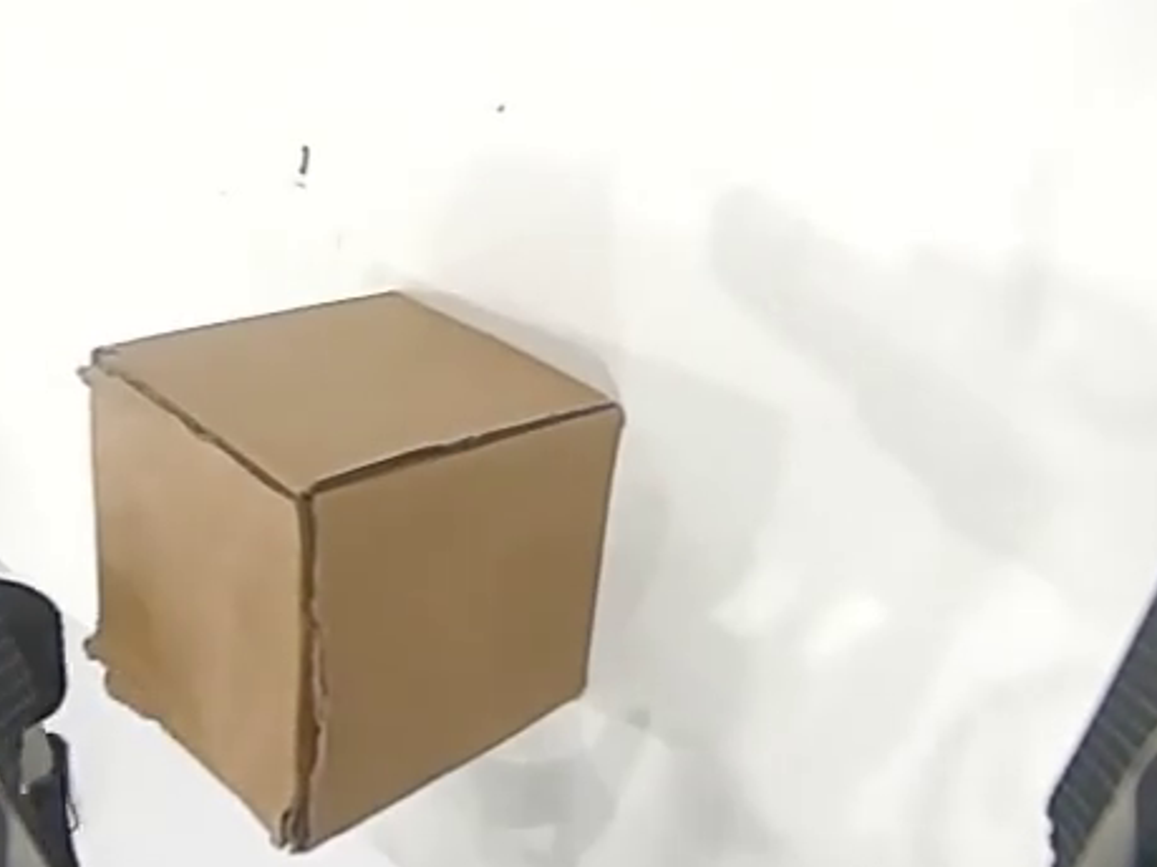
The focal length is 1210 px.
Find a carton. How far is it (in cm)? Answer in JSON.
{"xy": [346, 550], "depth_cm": 21.3}
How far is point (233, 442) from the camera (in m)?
0.218
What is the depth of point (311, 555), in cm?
20.8
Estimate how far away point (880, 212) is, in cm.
20.9
